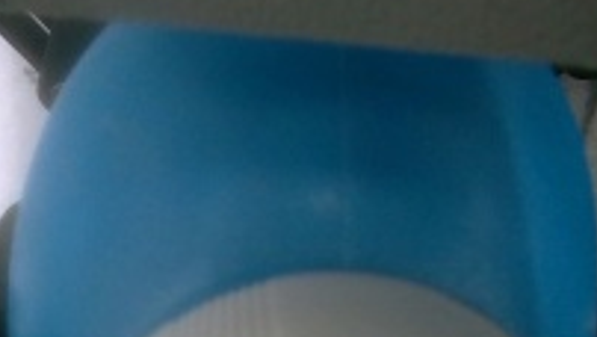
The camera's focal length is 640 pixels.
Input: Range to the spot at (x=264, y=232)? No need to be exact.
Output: 8 centimeters
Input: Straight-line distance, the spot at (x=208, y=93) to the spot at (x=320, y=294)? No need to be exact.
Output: 3 centimeters
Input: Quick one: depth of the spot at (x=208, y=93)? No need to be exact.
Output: 8 centimeters
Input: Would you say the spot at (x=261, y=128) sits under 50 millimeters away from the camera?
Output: no
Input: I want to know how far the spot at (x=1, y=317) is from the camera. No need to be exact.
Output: 9 centimeters
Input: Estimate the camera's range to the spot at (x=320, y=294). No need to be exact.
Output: 7 centimeters
